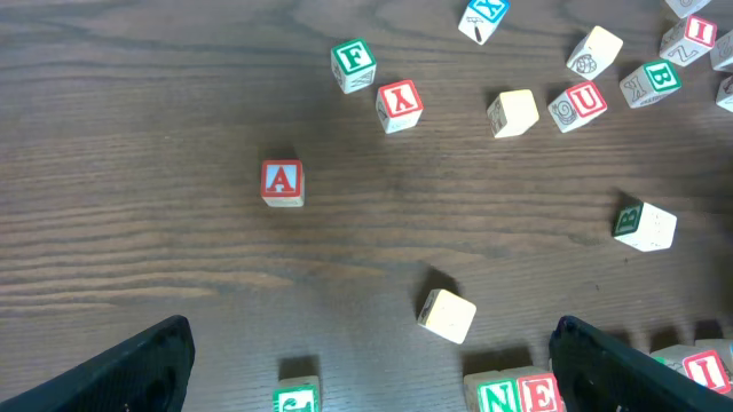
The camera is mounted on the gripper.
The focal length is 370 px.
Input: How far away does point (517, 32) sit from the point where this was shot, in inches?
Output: ~14.8 in
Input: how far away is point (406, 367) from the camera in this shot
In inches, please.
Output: ~11.4 in
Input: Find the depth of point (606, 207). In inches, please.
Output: ~13.3 in
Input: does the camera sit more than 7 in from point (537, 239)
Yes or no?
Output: yes
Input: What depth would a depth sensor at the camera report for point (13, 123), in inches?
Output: ~12.2 in
